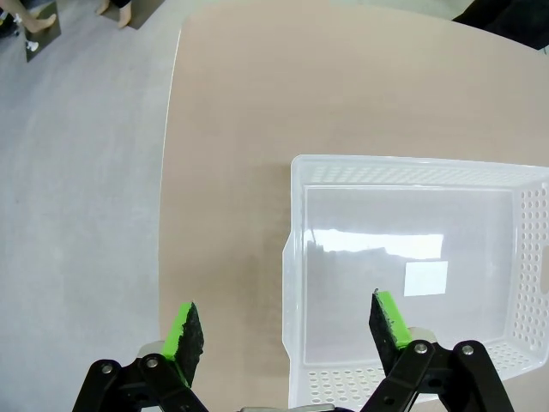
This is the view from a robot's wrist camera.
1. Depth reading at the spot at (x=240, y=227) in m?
0.297 meters
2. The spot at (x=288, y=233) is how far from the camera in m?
0.295 meters
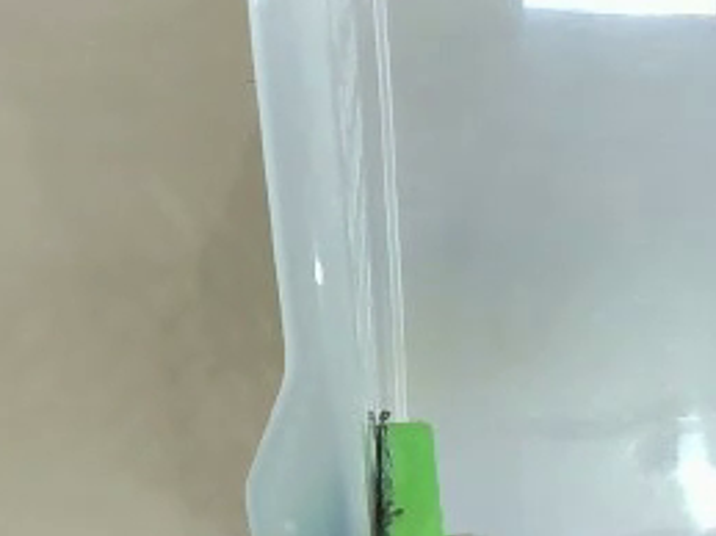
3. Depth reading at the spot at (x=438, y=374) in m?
0.193 meters
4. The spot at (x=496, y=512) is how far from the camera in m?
0.205 meters
